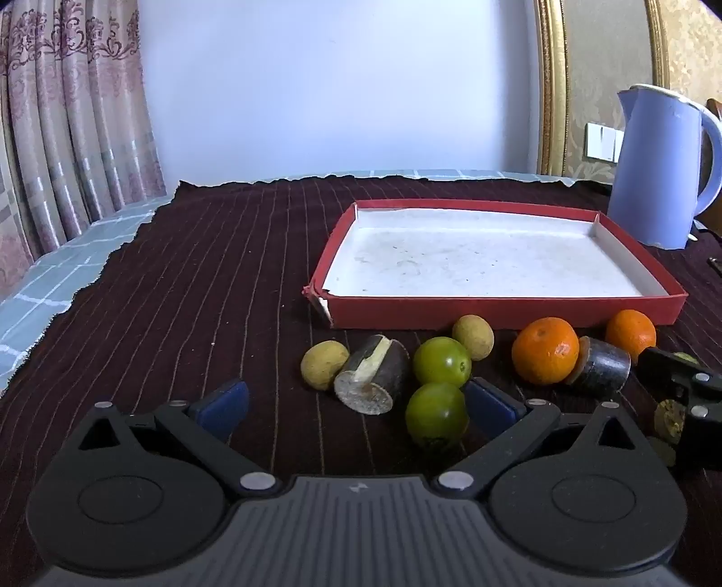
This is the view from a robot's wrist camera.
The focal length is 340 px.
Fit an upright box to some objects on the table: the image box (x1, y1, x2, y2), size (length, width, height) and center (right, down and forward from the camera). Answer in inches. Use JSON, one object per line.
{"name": "dark cut vegetable piece", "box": [334, 335, 410, 415], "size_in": [1.4, 1.3, 1.1], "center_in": [0.3, 1.9, 7.2]}

